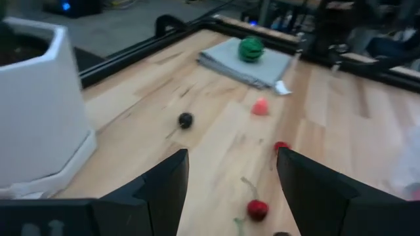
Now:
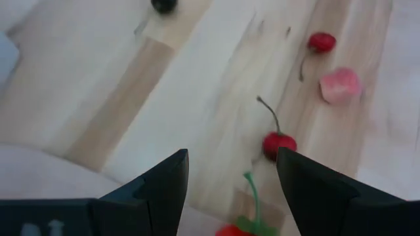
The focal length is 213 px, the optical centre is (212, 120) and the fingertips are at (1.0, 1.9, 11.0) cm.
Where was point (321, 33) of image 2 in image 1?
[281, 141]
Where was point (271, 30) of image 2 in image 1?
[249, 140]
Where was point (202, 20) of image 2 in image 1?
[207, 133]
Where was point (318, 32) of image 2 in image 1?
[280, 141]
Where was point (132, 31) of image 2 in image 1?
[164, 137]
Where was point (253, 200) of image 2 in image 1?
out of view
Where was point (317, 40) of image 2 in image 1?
[279, 146]
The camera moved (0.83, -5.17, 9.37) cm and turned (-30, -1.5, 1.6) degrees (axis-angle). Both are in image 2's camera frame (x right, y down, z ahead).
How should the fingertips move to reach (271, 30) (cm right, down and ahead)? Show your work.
In image 1: (249, 140)
Lens distortion: small
Without the rotation = (249, 140) rotated by (30, 1.5, -1.6) degrees = (258, 21)
Parallax in x = 258 − 271 = -13 px
Pixels from centre = 258 − 212 = 46 px
Depth = (focal length × move right − pixels from centre × move ahead) / parallax = (213 × 0.83 − 46 × 9.37) / (-13) = (176.79 − 431.02) / (-13) = -254.23 / (-13) = 19.6 cm
Right of the camera = (x − centre x) × depth / focal length = (271 − 212) × 19.6 / 213 = 5.4 cm
Down from the camera = (y − centre y) × depth / focal length = (30 − 120) × 19.6 / 213 = -8.3 cm
Offset = (right, down, depth) − fingertips = (5.4, -8.3, 19.6) − (1.0, 1.9, 11.0) = (4.4, -10.2, 8.6) cm
Between the fingers? no
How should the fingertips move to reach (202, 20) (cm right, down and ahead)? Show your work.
In image 1: (207, 133)
Lens distortion: small
Without the rotation = (207, 133) rotated by (30, 1.5, -1.6) degrees = (211, 14)
Parallax in x = 211 − 202 = 9 px, too small to triangulate
Estimated depth ≈ 20.0 cm
Right of the camera = (x − centre x) × depth / focal length = (202 − 212) × 20.0 / 213 = -0.9 cm
Down from the camera = (y − centre y) × depth / focal length = (20 − 120) × 20.0 / 213 = -9.4 cm
Offset = (right, down, depth) − fingertips = (-0.9, -9.4, 20.0) − (1.0, 1.9, 11.0) = (-1.9, -11.3, 9.0) cm
Between the fingers? no
